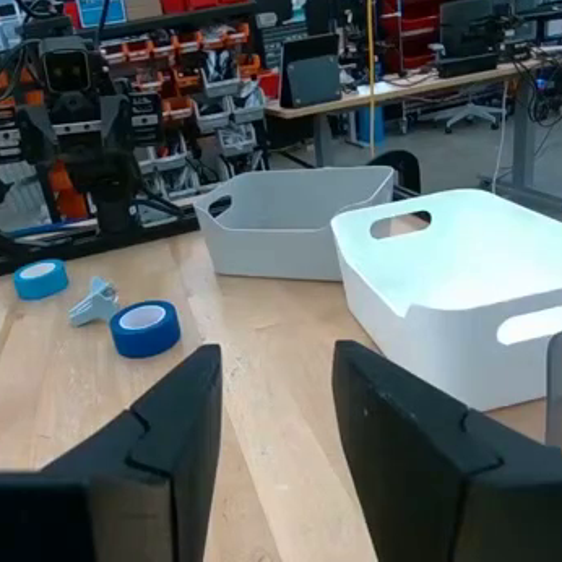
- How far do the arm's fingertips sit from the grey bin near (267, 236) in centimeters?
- About 40.6 centimeters from the grey bin near (267, 236).
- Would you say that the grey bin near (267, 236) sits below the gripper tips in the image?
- No.
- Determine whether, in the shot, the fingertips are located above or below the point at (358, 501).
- In the shot, the fingertips are above the point at (358, 501).
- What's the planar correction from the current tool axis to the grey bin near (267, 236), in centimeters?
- It's 3.0 centimeters to the right and 9.0 centimeters down.
